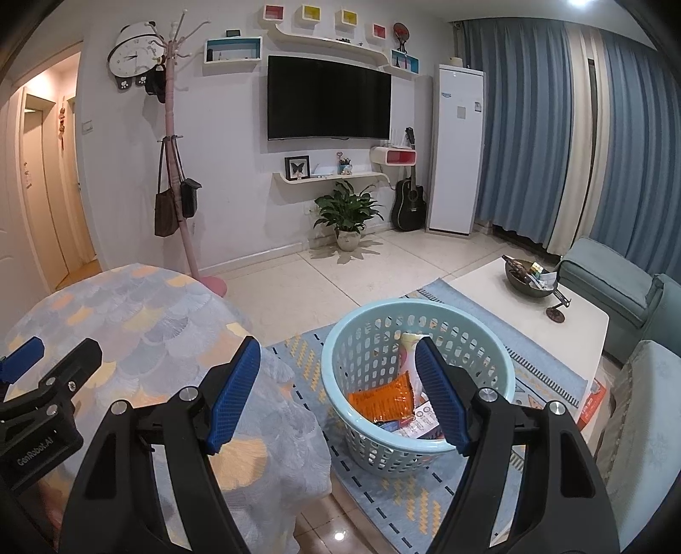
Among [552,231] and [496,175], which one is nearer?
[552,231]

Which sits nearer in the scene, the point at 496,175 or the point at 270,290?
the point at 270,290

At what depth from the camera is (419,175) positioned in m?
2.456

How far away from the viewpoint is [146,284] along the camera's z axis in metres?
0.301

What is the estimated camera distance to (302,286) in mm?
1648

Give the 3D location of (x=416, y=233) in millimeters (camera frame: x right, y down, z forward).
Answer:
(735, -427, 2465)

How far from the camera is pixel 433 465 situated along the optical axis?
0.376 meters

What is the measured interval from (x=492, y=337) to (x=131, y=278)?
0.564 meters

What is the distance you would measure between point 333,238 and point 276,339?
116.0 cm

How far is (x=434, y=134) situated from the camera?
2123 millimetres

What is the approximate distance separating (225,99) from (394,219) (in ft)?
6.015

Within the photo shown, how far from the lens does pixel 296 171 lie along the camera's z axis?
5.784ft

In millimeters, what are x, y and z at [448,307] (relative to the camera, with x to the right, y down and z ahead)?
(177, 51, 405)

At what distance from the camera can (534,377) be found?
1.739 ft

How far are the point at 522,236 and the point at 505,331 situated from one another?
7.136ft

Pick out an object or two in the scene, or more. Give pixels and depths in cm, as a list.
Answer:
- blue patterned rug (532, 362): 57.8 cm
- pale turquoise perforated plastic basket (481, 336): 36.2 cm
- orange crinkled snack wrapper (383, 398): 35.6 cm

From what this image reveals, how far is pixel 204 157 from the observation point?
1375mm

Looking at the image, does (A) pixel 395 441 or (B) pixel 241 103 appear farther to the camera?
(B) pixel 241 103
